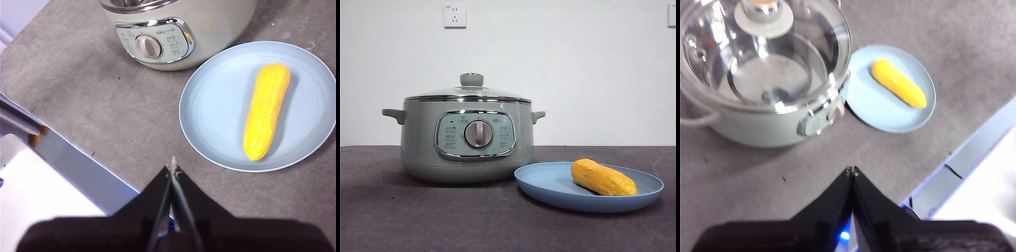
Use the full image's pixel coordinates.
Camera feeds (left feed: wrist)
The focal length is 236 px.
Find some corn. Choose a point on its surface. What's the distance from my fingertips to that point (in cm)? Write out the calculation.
Where the fingertips would meet: at (172, 170), depth: about 13.4 cm
Corn: at (266, 109), depth: about 28.5 cm
Ahead = object depth - fingertip depth = 28.5 - 13.4 = 15.1 cm
Right of the fingertips: about 11.3 cm
Down from the fingertips: about -4.4 cm
Total distance = sqrt(ahead^2 + right^2 + down^2) = sqrt(15.1^2 + 11.3^2 + (-4.4)^2) = 19.4 cm
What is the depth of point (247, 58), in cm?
36.5
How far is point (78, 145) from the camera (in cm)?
41.8
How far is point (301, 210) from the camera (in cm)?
25.8
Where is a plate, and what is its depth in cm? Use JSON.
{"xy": [210, 116], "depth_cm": 34.9}
